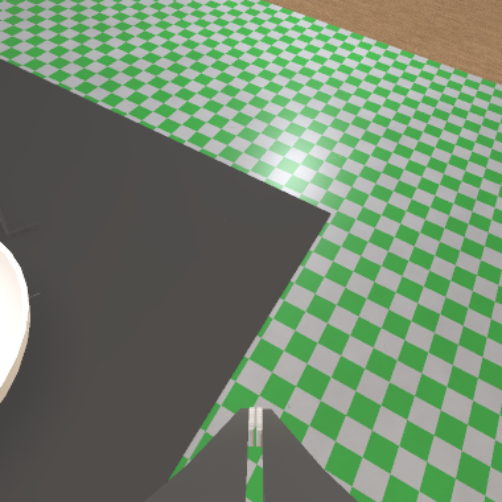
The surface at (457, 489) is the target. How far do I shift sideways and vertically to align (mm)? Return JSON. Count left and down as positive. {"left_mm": -119, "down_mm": 96}
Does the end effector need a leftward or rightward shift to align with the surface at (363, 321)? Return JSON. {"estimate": "right"}
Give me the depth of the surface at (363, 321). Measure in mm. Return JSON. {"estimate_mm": 310}
